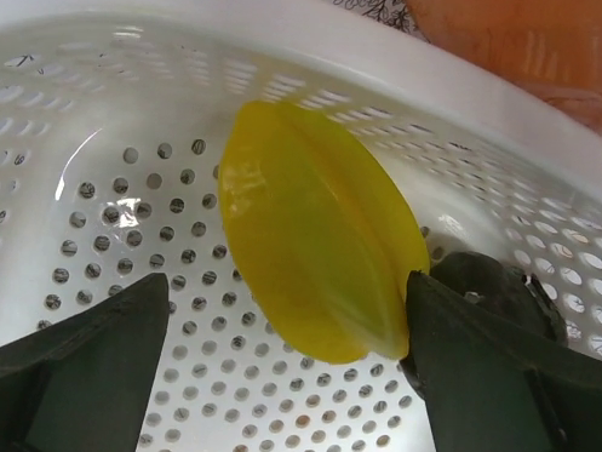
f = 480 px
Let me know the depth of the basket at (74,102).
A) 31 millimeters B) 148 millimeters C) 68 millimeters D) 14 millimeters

B

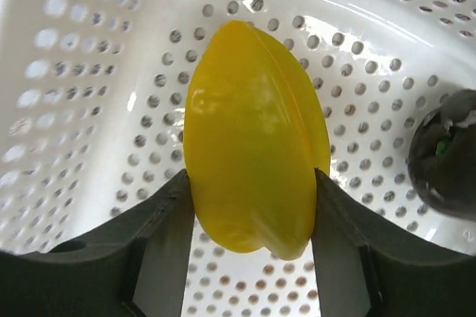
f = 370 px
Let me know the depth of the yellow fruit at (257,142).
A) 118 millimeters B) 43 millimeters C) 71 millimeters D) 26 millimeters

A

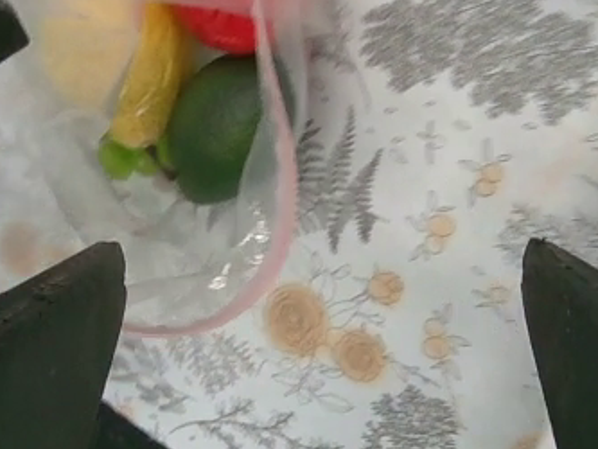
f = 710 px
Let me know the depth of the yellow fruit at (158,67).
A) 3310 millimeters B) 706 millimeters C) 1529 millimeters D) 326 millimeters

D

